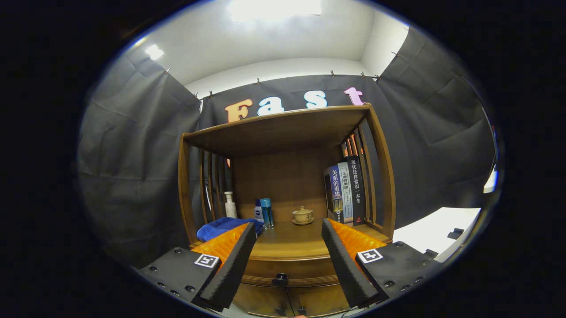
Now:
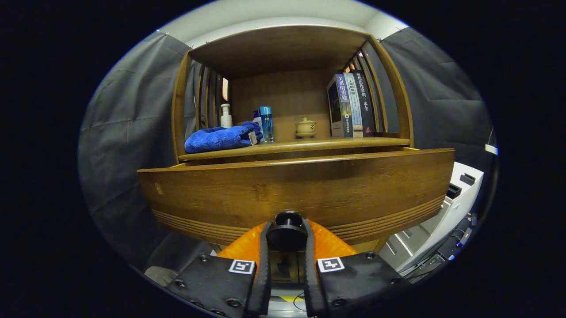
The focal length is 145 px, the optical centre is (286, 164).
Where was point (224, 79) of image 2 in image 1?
[226, 160]
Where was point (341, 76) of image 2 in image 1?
[335, 168]
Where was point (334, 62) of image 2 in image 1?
[331, 140]
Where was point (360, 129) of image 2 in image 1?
[350, 220]
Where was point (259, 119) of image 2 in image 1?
[260, 208]
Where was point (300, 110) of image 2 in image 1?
[299, 193]
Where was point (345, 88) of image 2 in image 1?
[338, 184]
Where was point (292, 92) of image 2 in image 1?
[291, 175]
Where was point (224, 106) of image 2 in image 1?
[227, 194]
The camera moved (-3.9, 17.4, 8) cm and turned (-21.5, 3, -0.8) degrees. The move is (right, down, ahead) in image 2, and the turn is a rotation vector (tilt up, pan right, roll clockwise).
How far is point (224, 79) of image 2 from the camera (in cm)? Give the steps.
Same point in image 1: (226, 160)
Lens distortion: too large to triangulate
Depth ≈ 51.0 cm
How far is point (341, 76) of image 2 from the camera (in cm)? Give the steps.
Same point in image 1: (335, 168)
Lens distortion: too large to triangulate
Depth ≈ 35.6 cm
